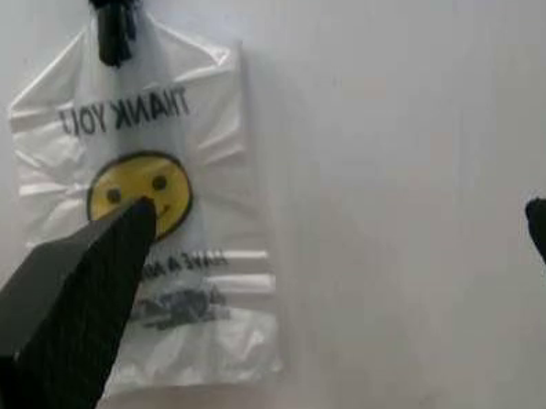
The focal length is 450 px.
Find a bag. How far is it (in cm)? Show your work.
Location: (152, 128)
Edge pixels: (28, 222), (255, 186)
Size in the image = √((255 - 28)² + (222 - 186)²) = 230 px
Physical size ≈ 29.8 cm
Distance = focal length × physical size / size in the image = 450 × 29.8 / 230 = 58.3 cm
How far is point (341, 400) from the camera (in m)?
0.621
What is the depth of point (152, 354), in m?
0.574
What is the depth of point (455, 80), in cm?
55.6
